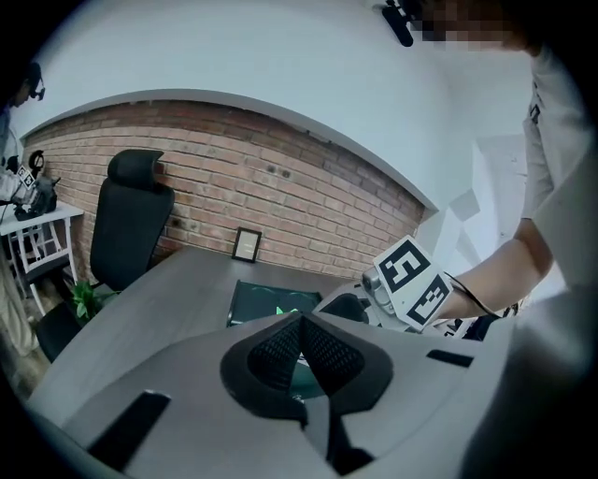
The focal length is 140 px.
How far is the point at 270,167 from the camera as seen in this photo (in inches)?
24.26

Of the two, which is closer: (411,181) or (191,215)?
(191,215)

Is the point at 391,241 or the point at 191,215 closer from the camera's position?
the point at 191,215

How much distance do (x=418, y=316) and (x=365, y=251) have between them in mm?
820

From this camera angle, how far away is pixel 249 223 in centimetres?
66.2

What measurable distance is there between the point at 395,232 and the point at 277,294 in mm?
932

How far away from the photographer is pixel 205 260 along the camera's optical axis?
0.540m

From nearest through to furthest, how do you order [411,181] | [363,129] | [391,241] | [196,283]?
[196,283], [363,129], [411,181], [391,241]

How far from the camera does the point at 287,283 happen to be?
59.6 centimetres

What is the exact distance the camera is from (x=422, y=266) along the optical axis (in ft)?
0.387

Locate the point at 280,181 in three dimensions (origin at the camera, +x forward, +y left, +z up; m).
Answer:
(0.644, 0.076, 0.275)

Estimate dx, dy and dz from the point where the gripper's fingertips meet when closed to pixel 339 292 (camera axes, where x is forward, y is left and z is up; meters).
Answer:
(0.117, -0.065, -0.037)

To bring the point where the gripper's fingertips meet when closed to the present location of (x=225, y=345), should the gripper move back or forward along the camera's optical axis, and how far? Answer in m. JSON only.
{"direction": "back", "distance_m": 0.053}

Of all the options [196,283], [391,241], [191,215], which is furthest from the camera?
[391,241]

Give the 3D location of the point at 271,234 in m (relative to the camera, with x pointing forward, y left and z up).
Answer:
(0.700, 0.127, 0.025)

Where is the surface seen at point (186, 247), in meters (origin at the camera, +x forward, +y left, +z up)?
(0.585, 0.536, -0.039)

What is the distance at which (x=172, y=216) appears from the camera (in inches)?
22.22

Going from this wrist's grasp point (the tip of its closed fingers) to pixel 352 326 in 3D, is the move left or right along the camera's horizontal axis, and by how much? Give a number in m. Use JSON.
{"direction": "right", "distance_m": 0.029}

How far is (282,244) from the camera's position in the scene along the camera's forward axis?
0.726 metres

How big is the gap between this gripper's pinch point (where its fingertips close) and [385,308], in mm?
110

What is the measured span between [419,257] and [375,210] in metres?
0.781

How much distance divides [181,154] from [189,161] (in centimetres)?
5.8

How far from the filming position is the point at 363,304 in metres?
0.186

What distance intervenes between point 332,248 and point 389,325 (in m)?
0.672

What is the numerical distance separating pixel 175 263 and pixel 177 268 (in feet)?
0.121

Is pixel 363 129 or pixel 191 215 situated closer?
pixel 363 129

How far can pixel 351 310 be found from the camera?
0.205 meters
